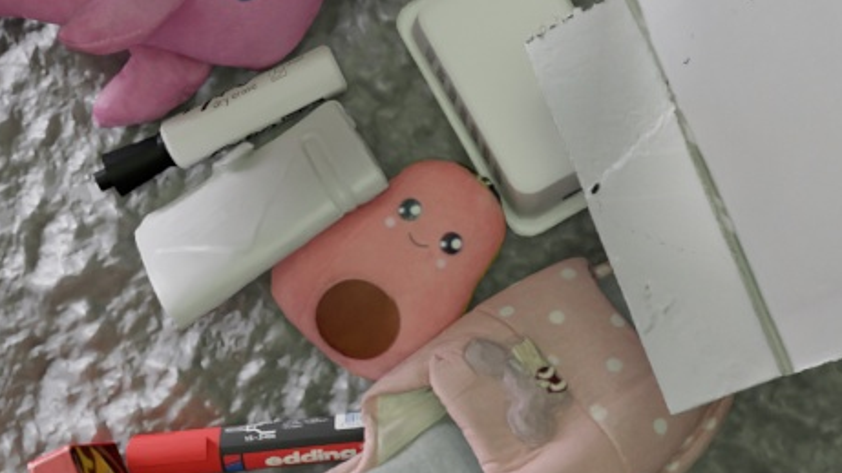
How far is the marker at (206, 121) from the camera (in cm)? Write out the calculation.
Edge pixels: (95, 183), (338, 63)
Actual size across the view: about 12.9 cm
Size in the image = sqrt((338 - 95)^2 + (183 - 63)^2) = 271 px
Focal length: about 1680 px
Depth = focal length * actual size / size in the image = 1680 * 12.9 / 271 = 80.0 cm
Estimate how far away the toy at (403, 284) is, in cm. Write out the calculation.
Edge pixels: (304, 336), (495, 194)
Actual size across the view: about 11.0 cm
Size in the image = sqrt((495 - 304)^2 + (336 - 194)^2) = 238 px
Depth = focal length * actual size / size in the image = 1680 * 11.0 / 238 = 77.6 cm
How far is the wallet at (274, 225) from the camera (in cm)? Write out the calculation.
Edge pixels: (149, 282), (359, 135)
Actual size across the view: about 11.7 cm
Size in the image = sqrt((359 - 149)^2 + (282 - 135)^2) = 256 px
Depth = focal length * actual size / size in the image = 1680 * 11.7 / 256 = 76.8 cm
